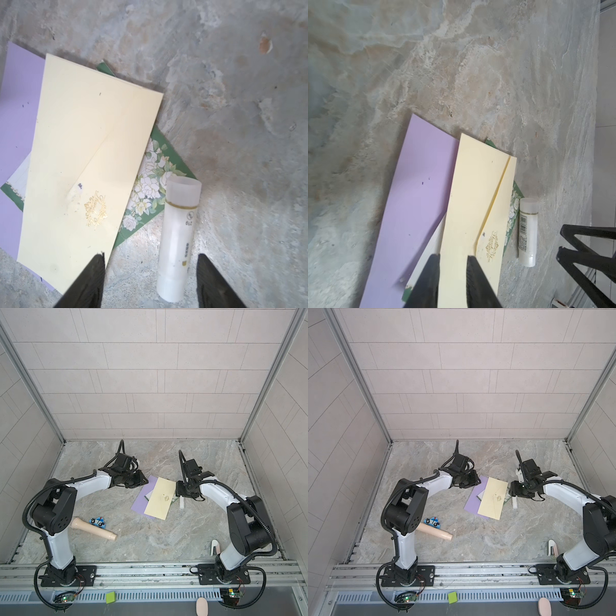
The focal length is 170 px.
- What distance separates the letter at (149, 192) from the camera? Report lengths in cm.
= 15.2
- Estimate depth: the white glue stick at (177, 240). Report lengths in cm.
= 12.9
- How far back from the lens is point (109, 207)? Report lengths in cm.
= 15.7
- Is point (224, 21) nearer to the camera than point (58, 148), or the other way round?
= point (224, 21)
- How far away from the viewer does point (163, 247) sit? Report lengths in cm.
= 13.5
